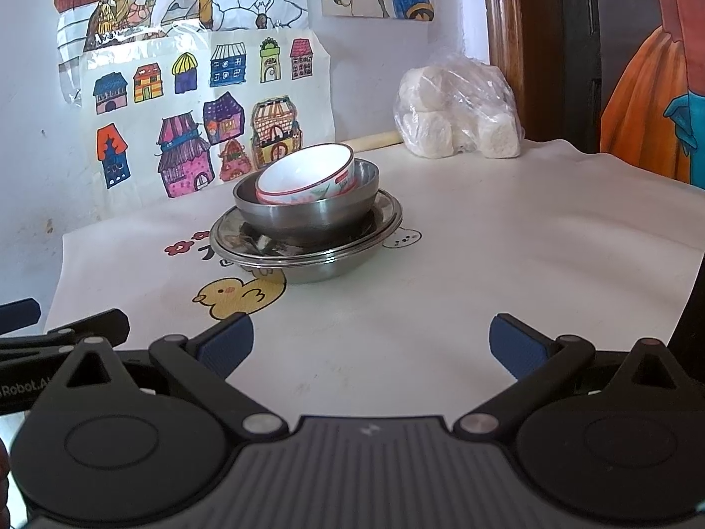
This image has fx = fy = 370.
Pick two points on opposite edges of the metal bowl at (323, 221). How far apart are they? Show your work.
Real span: about 10.8 cm
Edges: (241, 215), (375, 196)
Apparent span = sqrt((375 - 241)^2 + (215 - 196)^2) = 135 px
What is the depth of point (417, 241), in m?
0.322
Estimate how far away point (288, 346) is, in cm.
20.9
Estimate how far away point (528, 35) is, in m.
0.612
